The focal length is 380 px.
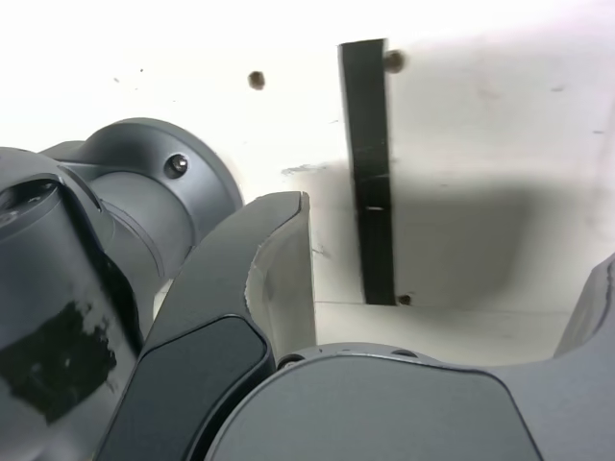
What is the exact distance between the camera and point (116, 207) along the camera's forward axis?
16.9 centimetres

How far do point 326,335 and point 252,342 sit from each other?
20.1 cm

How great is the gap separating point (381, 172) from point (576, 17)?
0.094 m

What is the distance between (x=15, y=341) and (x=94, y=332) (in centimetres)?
2.8

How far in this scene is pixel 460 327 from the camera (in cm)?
23.1

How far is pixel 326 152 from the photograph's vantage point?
19.0 centimetres

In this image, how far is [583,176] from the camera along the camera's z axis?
168mm

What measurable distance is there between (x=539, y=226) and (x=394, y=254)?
73mm

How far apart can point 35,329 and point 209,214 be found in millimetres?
100

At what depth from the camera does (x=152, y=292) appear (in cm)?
17.6

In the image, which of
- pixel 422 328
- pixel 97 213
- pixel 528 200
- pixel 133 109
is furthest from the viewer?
pixel 422 328

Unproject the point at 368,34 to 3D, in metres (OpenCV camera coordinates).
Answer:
(0.027, -0.083, 0.158)

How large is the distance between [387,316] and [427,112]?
12.9cm

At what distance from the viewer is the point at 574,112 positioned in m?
0.156

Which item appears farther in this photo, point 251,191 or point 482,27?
point 251,191

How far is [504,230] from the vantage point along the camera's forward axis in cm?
19.0

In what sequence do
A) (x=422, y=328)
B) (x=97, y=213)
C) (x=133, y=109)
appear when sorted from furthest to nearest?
1. (x=422, y=328)
2. (x=133, y=109)
3. (x=97, y=213)

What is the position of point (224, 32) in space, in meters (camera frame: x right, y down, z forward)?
(-0.037, -0.091, 0.170)

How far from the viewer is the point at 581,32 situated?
14.1 centimetres

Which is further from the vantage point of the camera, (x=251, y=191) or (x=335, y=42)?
(x=251, y=191)

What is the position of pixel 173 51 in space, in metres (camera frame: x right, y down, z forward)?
(-0.064, -0.087, 0.180)

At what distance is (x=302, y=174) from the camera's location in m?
0.200

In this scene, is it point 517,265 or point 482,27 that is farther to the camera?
point 517,265
